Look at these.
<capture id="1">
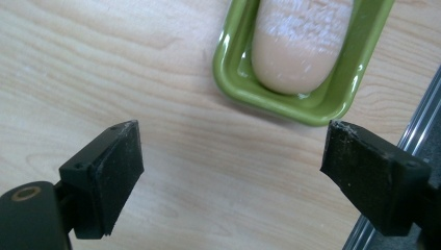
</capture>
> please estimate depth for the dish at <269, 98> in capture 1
The estimated depth of the dish at <269, 98> in capture 1 from the camera is 142 mm.
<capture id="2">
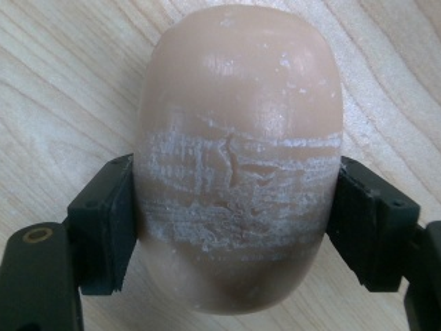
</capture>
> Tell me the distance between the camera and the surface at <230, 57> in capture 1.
The depth at the surface at <230, 57> in capture 1 is 137 mm.
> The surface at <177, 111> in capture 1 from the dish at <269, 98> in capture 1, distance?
distance from the surface at <177, 111> in capture 1 to the dish at <269, 98> in capture 1 is roughly 70 mm
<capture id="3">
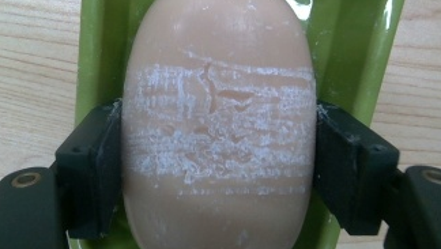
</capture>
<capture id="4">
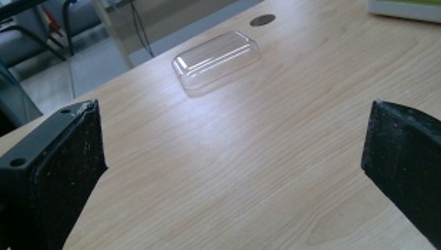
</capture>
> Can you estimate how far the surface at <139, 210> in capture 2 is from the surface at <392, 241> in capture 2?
The segment joining the surface at <392, 241> in capture 2 and the surface at <139, 210> in capture 2 has a length of 57 mm.
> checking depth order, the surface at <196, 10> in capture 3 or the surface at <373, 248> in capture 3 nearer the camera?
In the depth comparison of the surface at <196, 10> in capture 3 and the surface at <373, 248> in capture 3, the closer one is the surface at <196, 10> in capture 3.
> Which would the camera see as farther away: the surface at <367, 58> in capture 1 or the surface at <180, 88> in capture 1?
Out of the surface at <367, 58> in capture 1 and the surface at <180, 88> in capture 1, the one further from the camera is the surface at <180, 88> in capture 1.
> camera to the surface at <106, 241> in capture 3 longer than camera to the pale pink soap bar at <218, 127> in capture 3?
Yes
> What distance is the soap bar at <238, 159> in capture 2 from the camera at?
The distance between the lens and the soap bar at <238, 159> in capture 2 is 62 mm.
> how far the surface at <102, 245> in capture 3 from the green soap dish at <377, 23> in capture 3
The real-world distance between the surface at <102, 245> in capture 3 and the green soap dish at <377, 23> in capture 3 is approximately 107 mm.
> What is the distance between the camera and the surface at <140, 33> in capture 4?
The estimated depth of the surface at <140, 33> in capture 4 from the camera is 1556 mm.
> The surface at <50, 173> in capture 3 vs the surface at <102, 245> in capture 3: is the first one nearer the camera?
Yes
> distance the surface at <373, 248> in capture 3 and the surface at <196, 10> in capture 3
The direct distance between the surface at <373, 248> in capture 3 and the surface at <196, 10> in capture 3 works out to 143 mm.
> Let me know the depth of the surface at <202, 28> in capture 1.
Along the camera's viewing axis, the surface at <202, 28> in capture 1 is 162 mm out.
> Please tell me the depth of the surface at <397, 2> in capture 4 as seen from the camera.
The distance between the lens and the surface at <397, 2> in capture 4 is 415 mm.
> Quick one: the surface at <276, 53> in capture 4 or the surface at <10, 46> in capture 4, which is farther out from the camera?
Seen from the camera, of the surface at <10, 46> in capture 4 and the surface at <276, 53> in capture 4 the further one is the surface at <10, 46> in capture 4.
